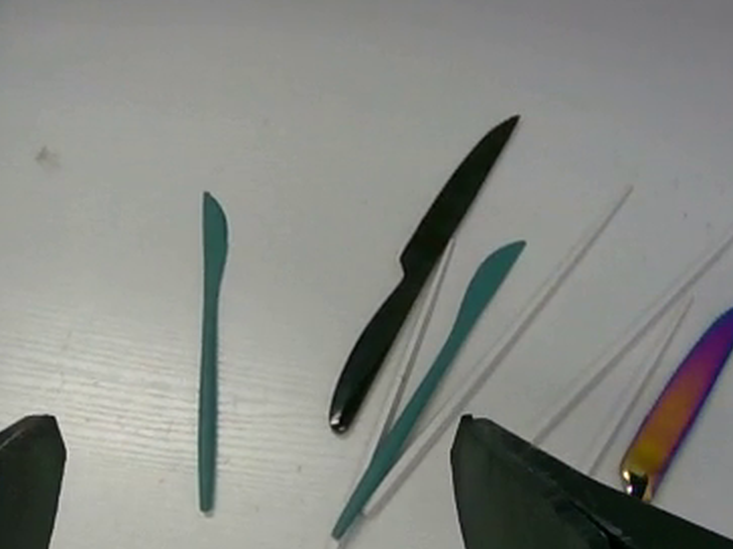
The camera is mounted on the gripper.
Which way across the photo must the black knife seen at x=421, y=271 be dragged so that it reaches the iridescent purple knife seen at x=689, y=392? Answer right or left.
Right.
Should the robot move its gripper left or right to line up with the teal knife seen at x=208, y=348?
Left.
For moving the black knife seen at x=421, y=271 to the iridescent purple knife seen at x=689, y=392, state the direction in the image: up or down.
Down.
